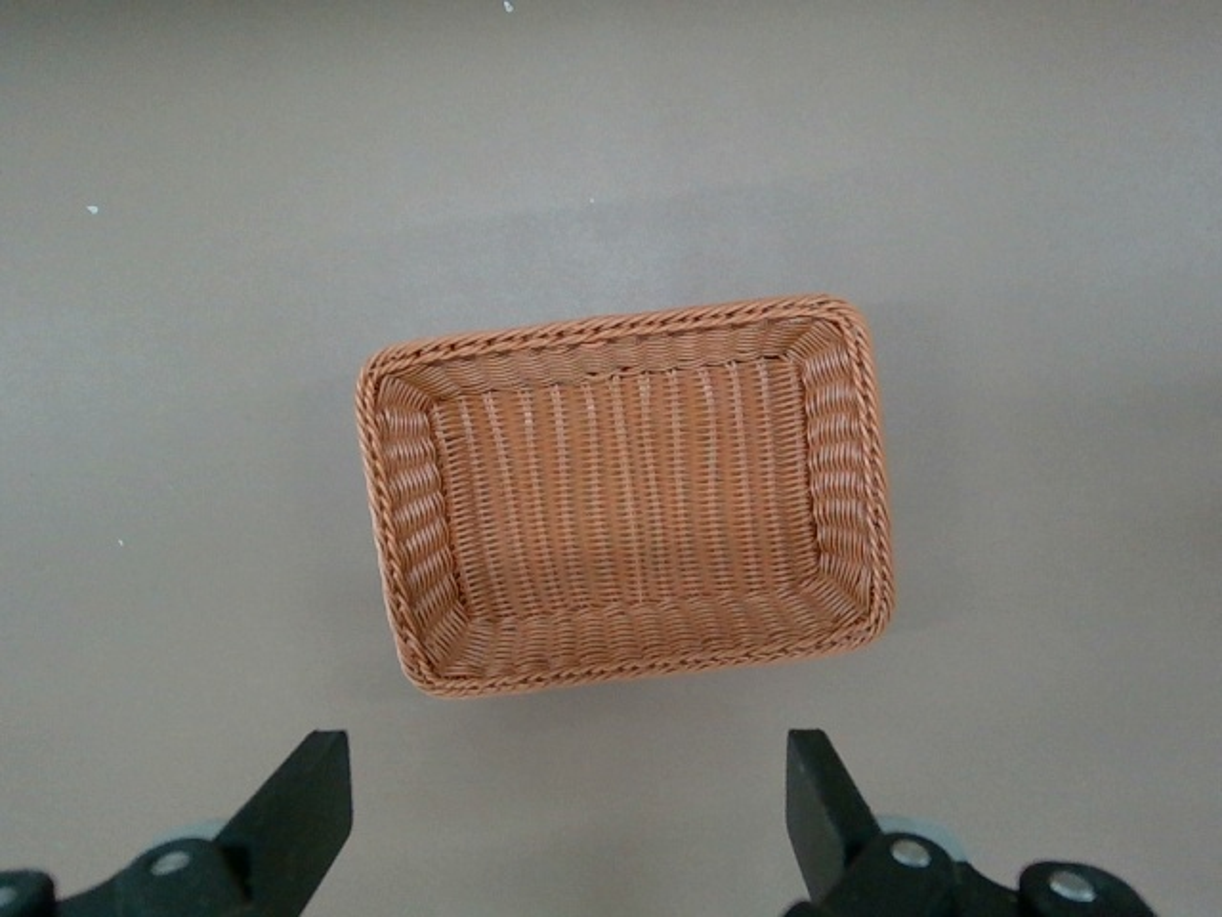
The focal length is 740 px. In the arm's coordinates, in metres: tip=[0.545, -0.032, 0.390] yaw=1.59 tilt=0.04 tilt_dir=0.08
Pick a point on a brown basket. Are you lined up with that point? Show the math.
Brown basket: pixel (621, 495)
Spot straight below the gripper: (602, 483)
Offset right in the image ≈ 0.014 m
Offset up in the image ≈ -0.010 m
Image right, in the arm's axes = (cos(yaw), sin(yaw)) = (cos(1.59), sin(1.59)) = (-0.019, 1.000)
Image up, in the arm's axes = (-sin(yaw), cos(yaw)) = (-1.000, -0.019)
Move = offset right · image right + offset up · image up = 0.014 · (-0.019, 1.000) + (-0.010) · (-1.000, -0.019) = (0.010, 0.014) m
Goal = tip + move = (0.545, -0.032) + (0.010, 0.014) = (0.555, -0.018) m
Length of the move = √(0.010² + 0.014²) = 0.017 m
Lined up (within 0.02 m)? 0.017 < 0.02, so yes
